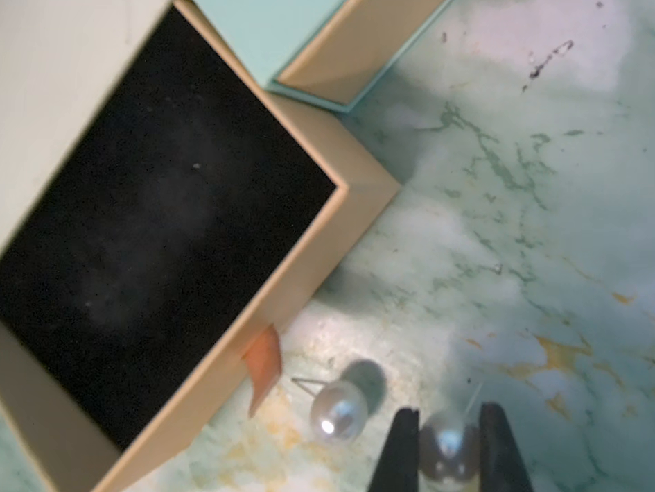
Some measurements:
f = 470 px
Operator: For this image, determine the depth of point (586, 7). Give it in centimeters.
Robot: 9.0 centimeters
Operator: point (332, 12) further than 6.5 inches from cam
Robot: No
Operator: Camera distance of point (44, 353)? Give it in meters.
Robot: 0.132 meters
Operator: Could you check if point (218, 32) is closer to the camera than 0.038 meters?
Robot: No
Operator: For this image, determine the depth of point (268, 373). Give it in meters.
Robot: 0.115 meters
